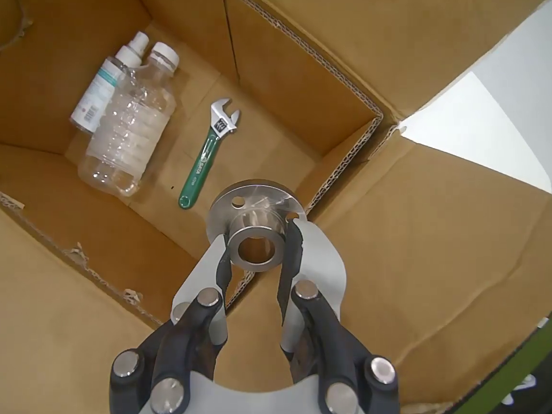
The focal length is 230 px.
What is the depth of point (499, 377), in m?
0.57
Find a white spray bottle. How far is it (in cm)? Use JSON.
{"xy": [98, 92], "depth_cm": 25.6}
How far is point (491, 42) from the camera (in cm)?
9.5
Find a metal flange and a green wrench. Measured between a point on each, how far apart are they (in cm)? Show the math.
Metal flange: pixel (250, 201), depth: about 12.8 cm
Green wrench: pixel (206, 154), depth: about 29.6 cm
Offset across the image: about 11.0 cm
Depth offset = 29.6 - 12.8 = 16.8 cm
Distance = sqrt(offset across the image^2 + depth offset^2) = sqrt(11.0^2 + 16.8^2) = 20.1 cm
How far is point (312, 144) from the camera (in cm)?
29.1
